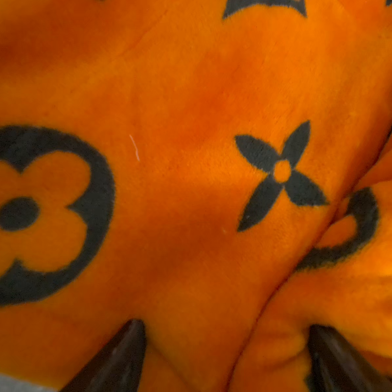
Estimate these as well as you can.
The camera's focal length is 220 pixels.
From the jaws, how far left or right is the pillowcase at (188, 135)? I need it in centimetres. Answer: 1.7 left
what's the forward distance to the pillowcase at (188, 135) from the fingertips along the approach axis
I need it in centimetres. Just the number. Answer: 3.4
